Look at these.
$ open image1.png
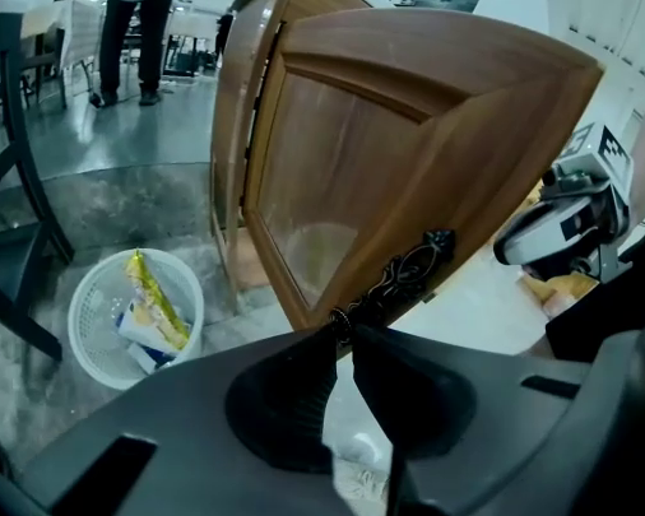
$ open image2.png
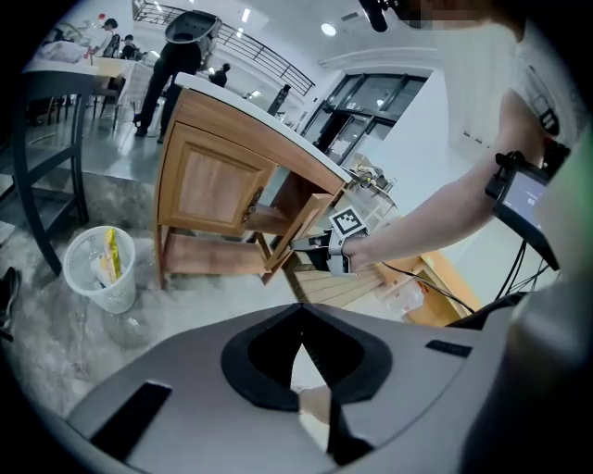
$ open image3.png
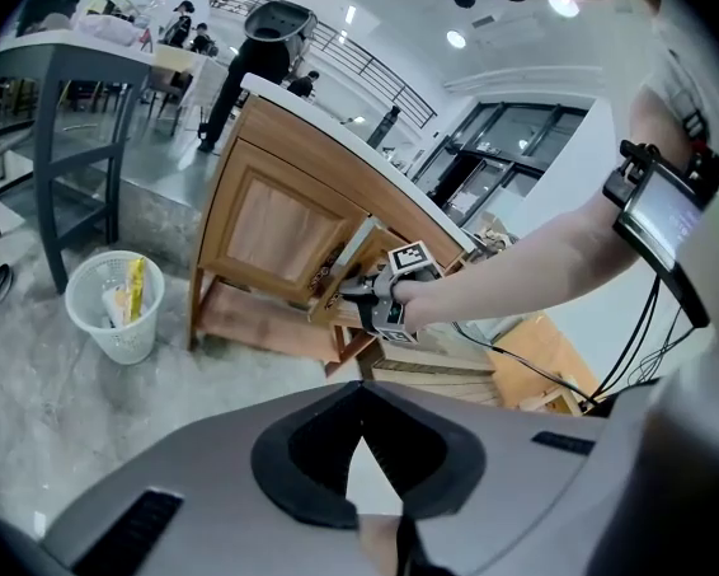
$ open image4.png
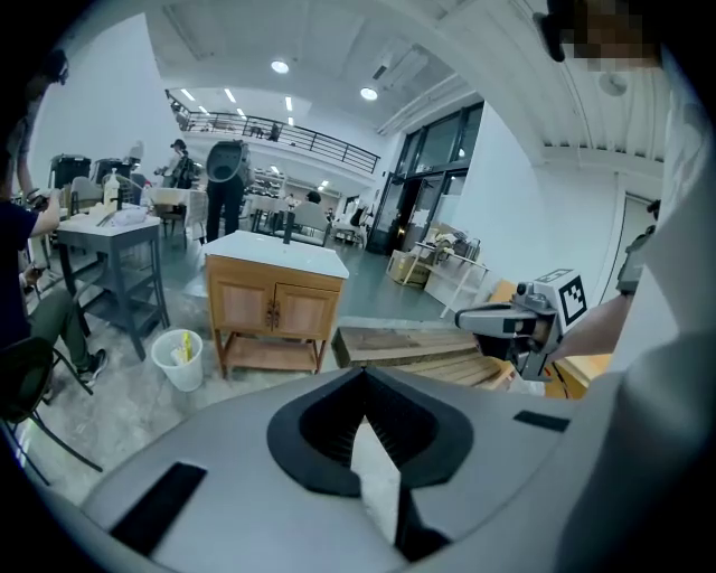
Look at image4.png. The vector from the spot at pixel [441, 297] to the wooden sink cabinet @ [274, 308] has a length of 2399 mm.
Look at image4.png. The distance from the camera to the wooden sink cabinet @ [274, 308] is 702 mm.
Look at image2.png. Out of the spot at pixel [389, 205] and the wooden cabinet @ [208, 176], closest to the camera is the wooden cabinet @ [208, 176].
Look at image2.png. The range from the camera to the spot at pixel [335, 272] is 314 mm.
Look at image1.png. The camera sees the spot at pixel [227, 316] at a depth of 580 mm.
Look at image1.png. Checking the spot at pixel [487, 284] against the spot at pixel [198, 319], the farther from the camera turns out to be the spot at pixel [487, 284].
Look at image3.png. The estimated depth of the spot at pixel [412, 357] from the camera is 988 mm.
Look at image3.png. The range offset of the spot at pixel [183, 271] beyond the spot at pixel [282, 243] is 314 mm.
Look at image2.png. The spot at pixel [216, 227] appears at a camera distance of 417 mm.
